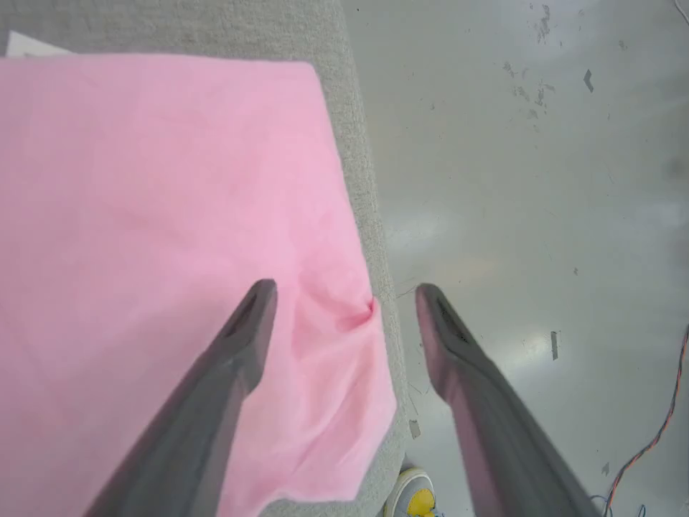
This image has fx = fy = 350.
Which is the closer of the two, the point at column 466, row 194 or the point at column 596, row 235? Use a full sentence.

Between the point at column 466, row 194 and the point at column 596, row 235, the one more in the foreground is the point at column 466, row 194.

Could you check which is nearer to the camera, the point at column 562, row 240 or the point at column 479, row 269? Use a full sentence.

Of the point at column 562, row 240 and the point at column 479, row 269, the lower depth value goes to the point at column 479, row 269.

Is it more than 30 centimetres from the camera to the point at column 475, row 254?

Yep.

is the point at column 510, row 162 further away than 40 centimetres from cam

Yep.

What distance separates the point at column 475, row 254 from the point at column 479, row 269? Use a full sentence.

The distance from the point at column 475, row 254 to the point at column 479, row 269 is 2.3 centimetres.

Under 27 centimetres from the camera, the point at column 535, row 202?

Nope.

